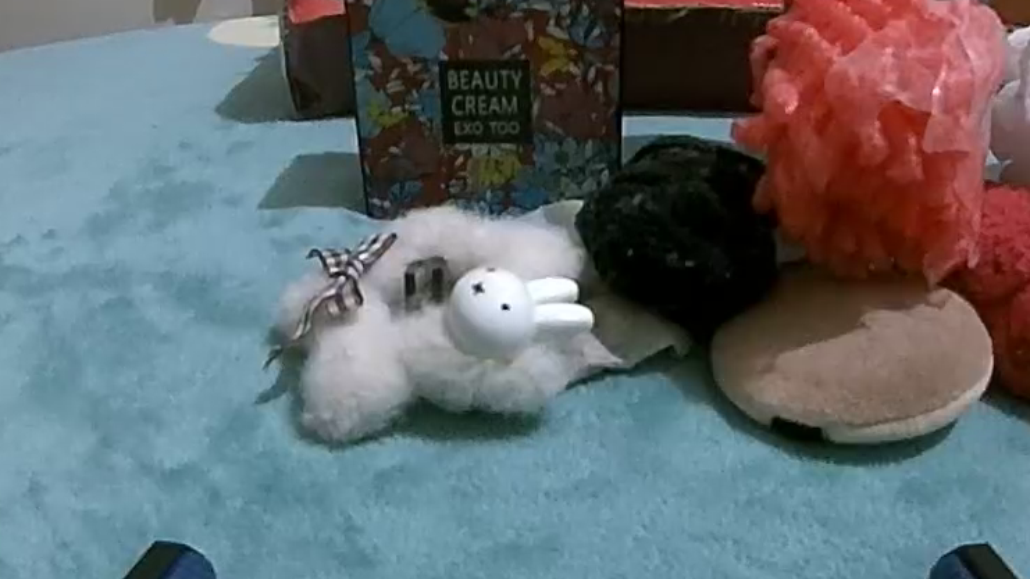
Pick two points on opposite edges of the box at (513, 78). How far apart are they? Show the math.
Actual span ≈ 6.7 cm
Opposite edges: (353, 85), (619, 75)
Apparent span = √((619 - 353)² + (85 - 75)²) = 266 px
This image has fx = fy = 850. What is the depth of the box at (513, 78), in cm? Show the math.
Depth = focal length × actual span / apparent span = 850 × 6.7 / 266 = 21.4 cm
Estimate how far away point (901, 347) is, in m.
0.141
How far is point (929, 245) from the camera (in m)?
0.141
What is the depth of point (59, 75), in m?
0.400
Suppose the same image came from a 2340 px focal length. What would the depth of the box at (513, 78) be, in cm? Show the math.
Depth = focal length × actual span / apparent span = 2340 × 6.7 / 266 = 58.9 cm
